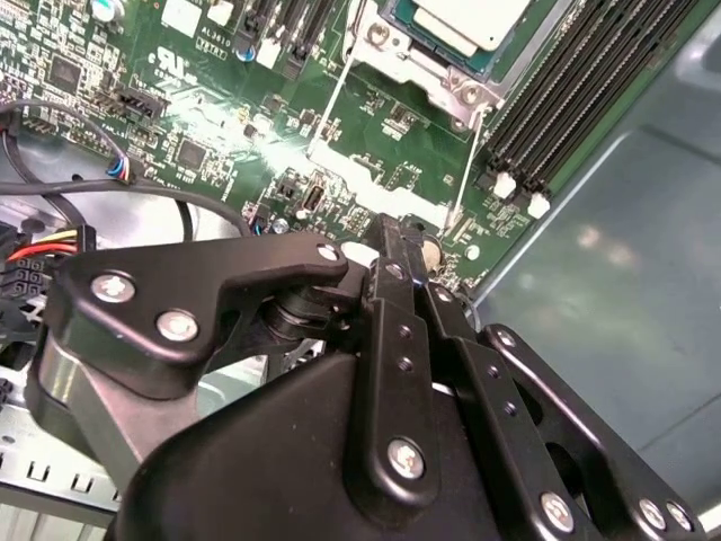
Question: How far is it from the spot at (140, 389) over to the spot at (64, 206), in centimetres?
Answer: 17.3

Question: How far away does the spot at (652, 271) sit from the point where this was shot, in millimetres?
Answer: 156

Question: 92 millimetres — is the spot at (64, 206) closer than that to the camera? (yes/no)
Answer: no

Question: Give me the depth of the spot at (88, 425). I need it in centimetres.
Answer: 6.7

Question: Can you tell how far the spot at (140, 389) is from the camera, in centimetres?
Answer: 6.7

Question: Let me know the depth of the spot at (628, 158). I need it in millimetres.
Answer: 190

